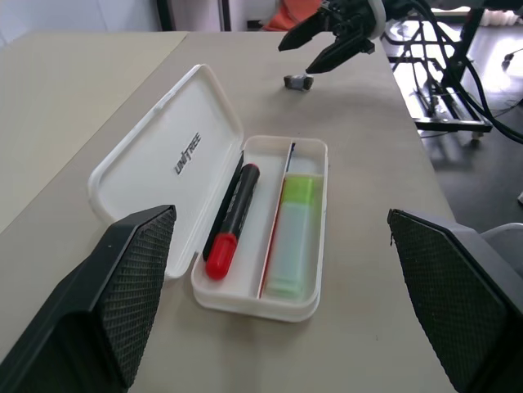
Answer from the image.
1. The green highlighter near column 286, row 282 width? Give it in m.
~0.029 m
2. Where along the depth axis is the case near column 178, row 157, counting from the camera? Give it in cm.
~24.5 cm
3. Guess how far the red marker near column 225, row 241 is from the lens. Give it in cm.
~24.3 cm
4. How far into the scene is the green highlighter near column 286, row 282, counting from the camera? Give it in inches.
~9.0 in
